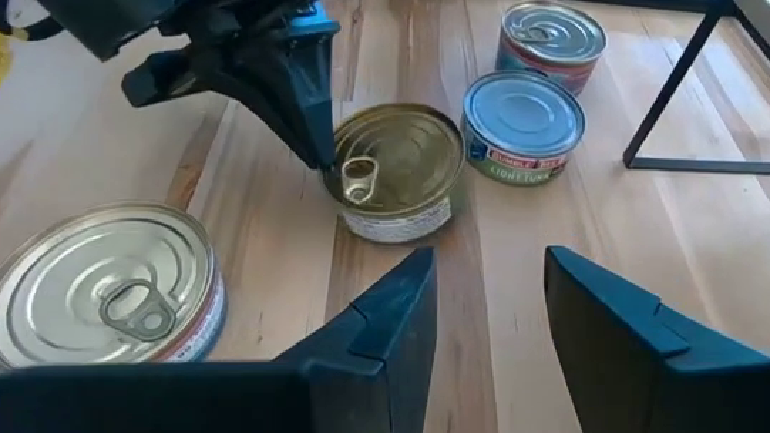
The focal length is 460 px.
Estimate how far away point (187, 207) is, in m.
0.273
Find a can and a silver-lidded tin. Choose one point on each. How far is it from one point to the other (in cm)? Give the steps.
Can: at (523, 120), depth ≈ 31.2 cm
Silver-lidded tin: at (551, 37), depth ≈ 36.3 cm
Offset across the image ≈ 7.9 cm
Depth offset = 36.3 - 31.2 = 5.1 cm
Straight-line distance = sqrt(offset across the image^2 + depth offset^2) = sqrt(7.9^2 + 5.1^2) = 9.4 cm
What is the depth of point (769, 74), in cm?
44.6
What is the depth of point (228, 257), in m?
0.256
